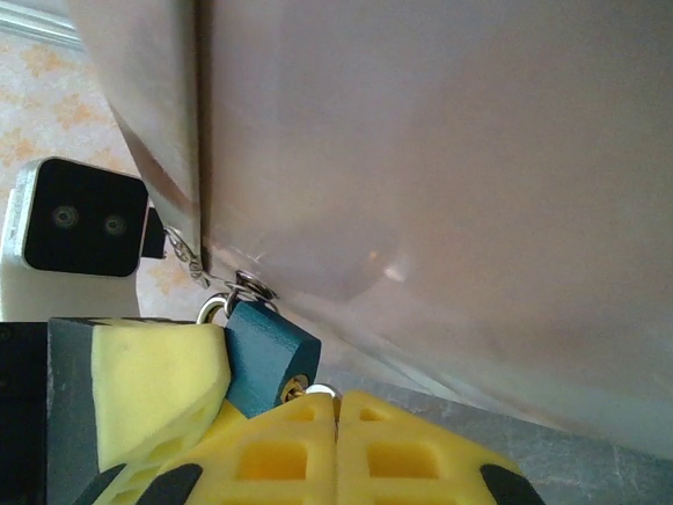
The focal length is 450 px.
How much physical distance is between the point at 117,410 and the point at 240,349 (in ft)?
0.11

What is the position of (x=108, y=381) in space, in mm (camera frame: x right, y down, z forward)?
(-56, 32, 112)

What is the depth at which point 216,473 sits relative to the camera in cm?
6.3

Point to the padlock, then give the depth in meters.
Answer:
[268,359], 0.102 meters

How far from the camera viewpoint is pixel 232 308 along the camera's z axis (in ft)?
0.38

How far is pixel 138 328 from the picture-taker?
11.4cm

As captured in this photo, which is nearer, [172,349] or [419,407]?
[172,349]

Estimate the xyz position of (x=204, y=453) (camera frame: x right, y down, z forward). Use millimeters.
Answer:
(-20, 30, 68)

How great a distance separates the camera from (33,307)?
168 millimetres

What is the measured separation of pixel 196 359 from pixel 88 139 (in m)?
0.68

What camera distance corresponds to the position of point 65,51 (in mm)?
675

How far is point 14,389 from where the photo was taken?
14.0 cm

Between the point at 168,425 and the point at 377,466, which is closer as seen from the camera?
the point at 377,466

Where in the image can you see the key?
[321, 388]

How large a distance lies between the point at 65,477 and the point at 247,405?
57 mm

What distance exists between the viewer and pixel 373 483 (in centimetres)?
6.0

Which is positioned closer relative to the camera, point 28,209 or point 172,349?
point 172,349

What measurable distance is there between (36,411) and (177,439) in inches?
2.53

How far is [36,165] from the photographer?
156mm
